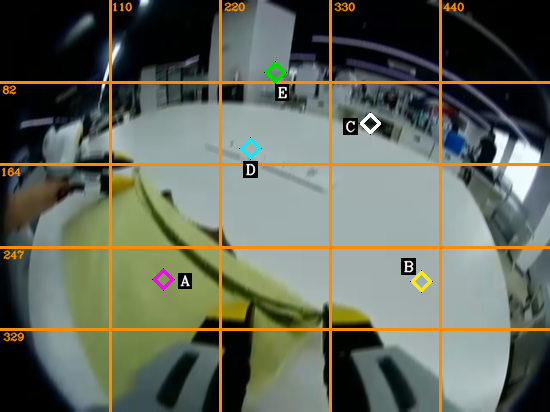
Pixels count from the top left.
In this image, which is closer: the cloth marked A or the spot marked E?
cloth marked A
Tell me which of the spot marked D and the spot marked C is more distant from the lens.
spot marked C
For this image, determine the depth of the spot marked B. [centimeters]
13.8
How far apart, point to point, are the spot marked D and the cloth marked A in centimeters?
30.1
